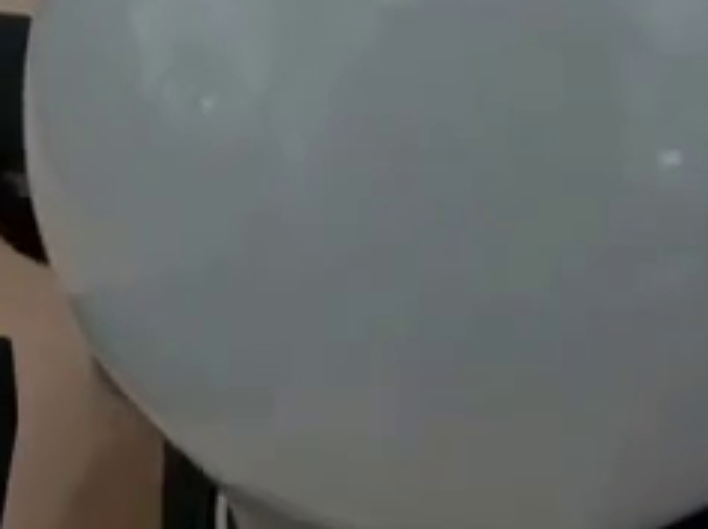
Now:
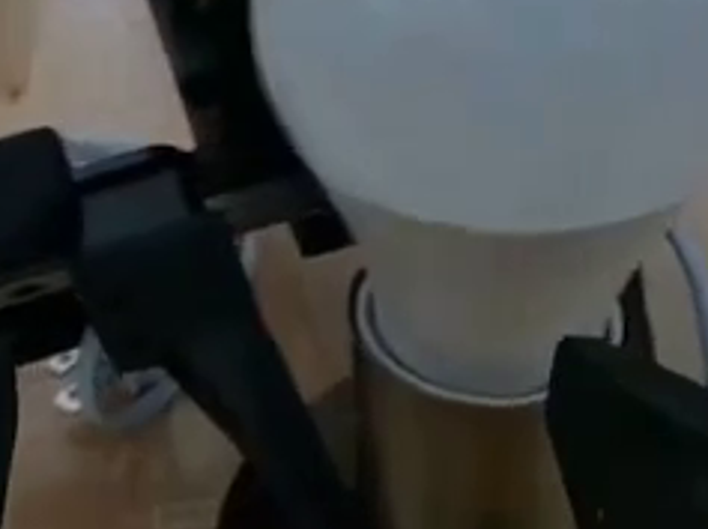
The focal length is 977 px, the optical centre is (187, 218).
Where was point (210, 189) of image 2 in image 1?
moved
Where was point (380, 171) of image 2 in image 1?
moved
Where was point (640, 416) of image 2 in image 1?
on the gripper
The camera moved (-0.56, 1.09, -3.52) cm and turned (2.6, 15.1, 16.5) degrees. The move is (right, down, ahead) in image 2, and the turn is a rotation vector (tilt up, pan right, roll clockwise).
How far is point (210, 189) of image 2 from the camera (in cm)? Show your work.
In image 1: it moved, so can't triangulate
Depth ≈ 17.2 cm
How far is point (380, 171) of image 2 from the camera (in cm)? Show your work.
In image 1: it moved, so can't triangulate
Depth ≈ 9.5 cm
